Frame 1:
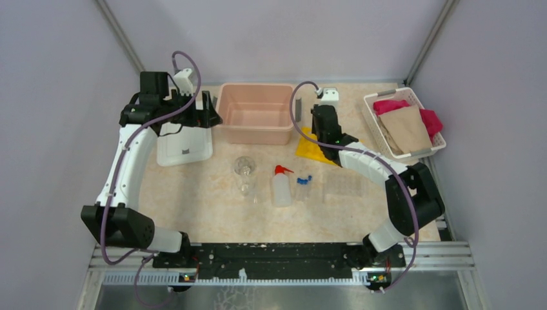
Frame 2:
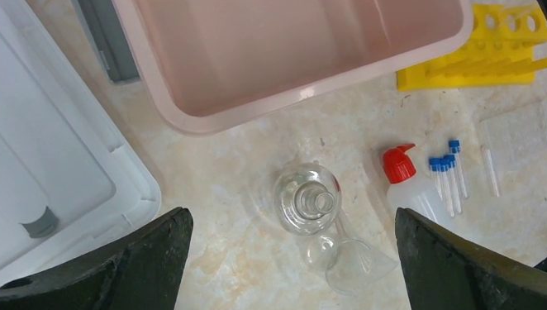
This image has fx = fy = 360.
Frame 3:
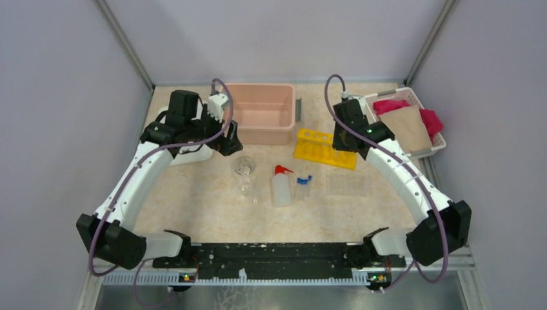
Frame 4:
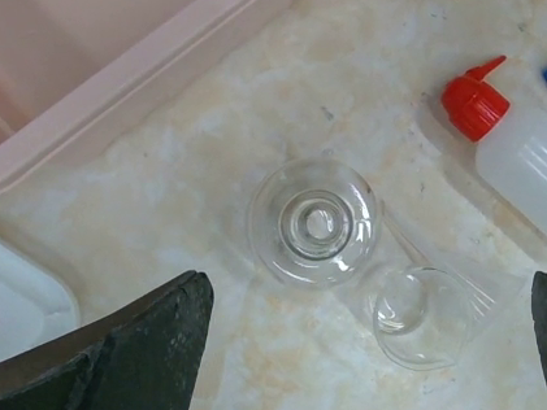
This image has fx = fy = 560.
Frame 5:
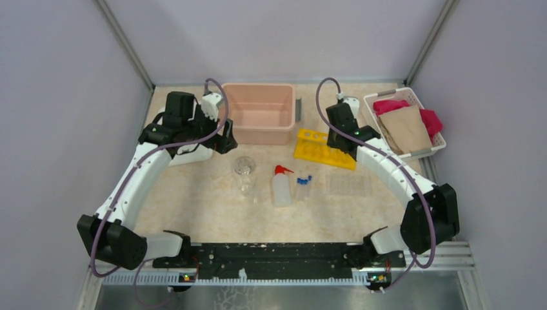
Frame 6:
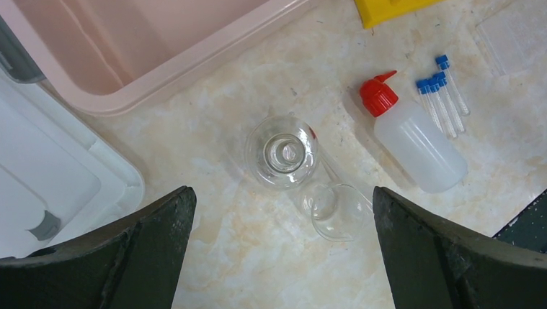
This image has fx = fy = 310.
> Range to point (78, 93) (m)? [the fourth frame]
0.227 m
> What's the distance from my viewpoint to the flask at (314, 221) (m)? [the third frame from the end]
0.297 m
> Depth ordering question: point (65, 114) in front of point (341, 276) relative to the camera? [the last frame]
yes
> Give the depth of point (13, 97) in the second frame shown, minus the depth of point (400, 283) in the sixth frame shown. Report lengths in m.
0.234 m
